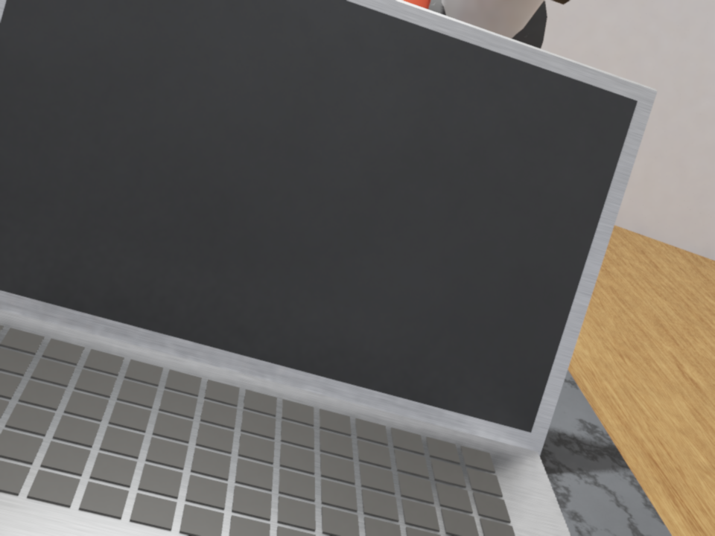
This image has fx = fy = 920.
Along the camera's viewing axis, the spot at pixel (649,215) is 415.4 centimetres out.
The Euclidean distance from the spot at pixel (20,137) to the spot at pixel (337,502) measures 22.6 centimetres.
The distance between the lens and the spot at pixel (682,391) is 267.5 centimetres.
